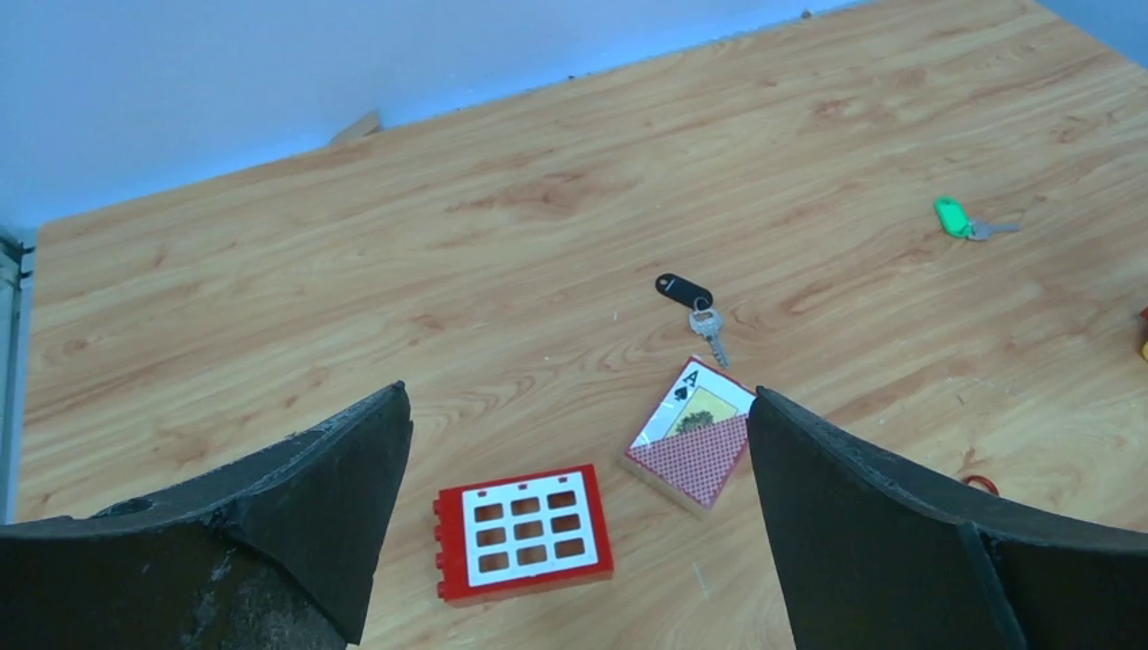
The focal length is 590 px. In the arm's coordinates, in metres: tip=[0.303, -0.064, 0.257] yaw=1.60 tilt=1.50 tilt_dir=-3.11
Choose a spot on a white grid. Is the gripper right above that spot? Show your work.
White grid: pixel (500, 494)
Going straight down, the gripper lands at: (591, 593)
Gap right in the image ≈ -0.055 m
Gap up in the image ≈ 0.049 m
Image right, in the arm's axes = (cos(yaw), sin(yaw)) = (cos(1.60), sin(1.60)) = (-0.029, 1.000)
Image up, in the arm's axes = (-sin(yaw), cos(yaw)) = (-1.000, -0.029)
Move = gap right * image right + gap up * image up = -0.055 * (-0.029, 1.000) + 0.049 * (-1.000, -0.029) = (-0.047, -0.056) m
New position = tip + move = (0.303, -0.064) + (-0.047, -0.056) = (0.256, -0.120) m
Distance to move = sqrt((-0.047)^2 + (-0.056)^2) = 0.073 m
Lined up (within 0.02 m)? 0.073 >= 0.02, so no
